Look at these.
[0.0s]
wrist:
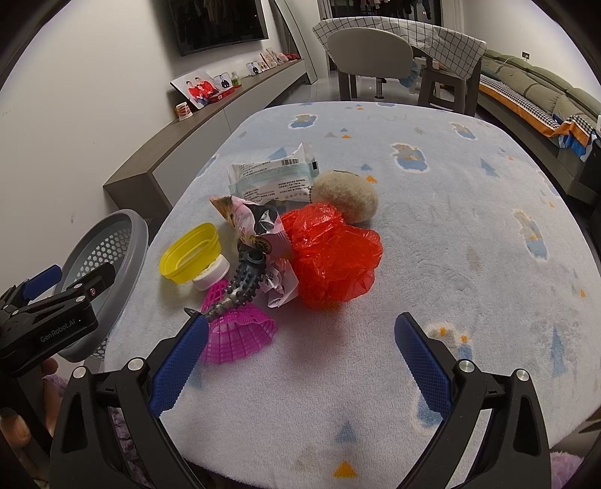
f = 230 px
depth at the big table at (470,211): 222 mm
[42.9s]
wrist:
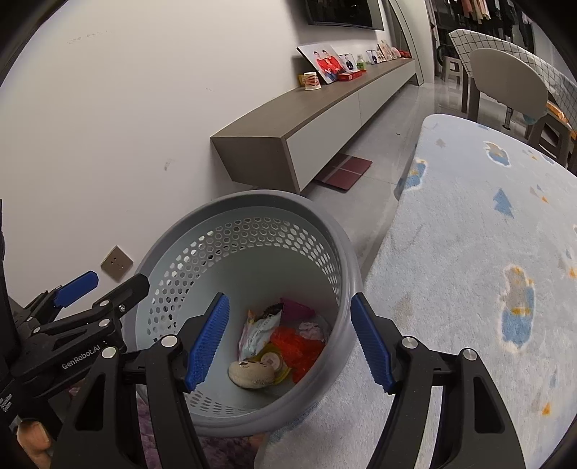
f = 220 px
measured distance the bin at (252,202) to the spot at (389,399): 248 mm
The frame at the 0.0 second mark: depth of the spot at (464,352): 139 mm
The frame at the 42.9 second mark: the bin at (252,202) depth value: 267 mm
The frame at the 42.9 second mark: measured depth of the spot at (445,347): 125 mm
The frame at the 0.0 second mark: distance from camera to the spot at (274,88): 1400 mm
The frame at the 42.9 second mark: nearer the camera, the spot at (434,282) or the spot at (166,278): The spot at (434,282)
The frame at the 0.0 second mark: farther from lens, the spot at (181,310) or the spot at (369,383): The spot at (181,310)
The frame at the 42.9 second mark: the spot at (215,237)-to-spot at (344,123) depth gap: 443 mm
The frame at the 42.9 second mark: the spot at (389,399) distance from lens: 116 mm
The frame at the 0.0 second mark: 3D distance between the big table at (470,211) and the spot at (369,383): 227 mm
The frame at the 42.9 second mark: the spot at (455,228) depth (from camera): 183 mm
